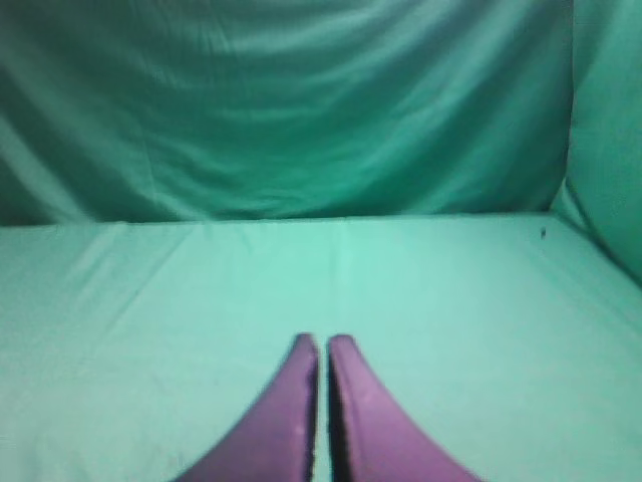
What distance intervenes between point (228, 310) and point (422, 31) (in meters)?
0.43

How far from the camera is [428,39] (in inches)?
25.24

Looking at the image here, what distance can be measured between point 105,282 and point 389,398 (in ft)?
1.93

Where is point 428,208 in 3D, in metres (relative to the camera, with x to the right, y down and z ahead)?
(0.156, -0.022, 0.728)

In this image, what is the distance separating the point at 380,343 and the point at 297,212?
1.177 feet

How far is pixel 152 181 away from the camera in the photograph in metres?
0.78

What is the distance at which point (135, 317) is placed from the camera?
52.2 centimetres

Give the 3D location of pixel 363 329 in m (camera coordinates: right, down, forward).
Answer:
(0.038, 0.101, 0.467)

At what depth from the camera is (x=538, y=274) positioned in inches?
21.13

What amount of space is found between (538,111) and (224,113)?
434 millimetres

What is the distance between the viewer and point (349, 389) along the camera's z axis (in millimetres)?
88

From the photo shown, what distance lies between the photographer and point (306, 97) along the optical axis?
693mm

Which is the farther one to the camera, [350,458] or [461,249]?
[461,249]

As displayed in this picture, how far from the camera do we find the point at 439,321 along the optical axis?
0.47 metres

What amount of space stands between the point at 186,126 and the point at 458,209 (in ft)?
1.39

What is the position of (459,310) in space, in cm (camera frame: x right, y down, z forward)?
(13.4, 8.6, 48.4)

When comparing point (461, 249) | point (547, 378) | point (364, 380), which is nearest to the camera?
point (364, 380)

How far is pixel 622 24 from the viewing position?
0.53 m

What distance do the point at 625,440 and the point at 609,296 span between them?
0.622 ft

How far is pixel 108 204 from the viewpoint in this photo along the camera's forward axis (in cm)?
80.6

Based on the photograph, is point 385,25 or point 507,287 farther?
point 385,25

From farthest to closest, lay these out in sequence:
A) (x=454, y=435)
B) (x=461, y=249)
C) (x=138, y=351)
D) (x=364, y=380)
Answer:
(x=461, y=249), (x=138, y=351), (x=454, y=435), (x=364, y=380)

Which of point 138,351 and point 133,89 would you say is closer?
point 138,351
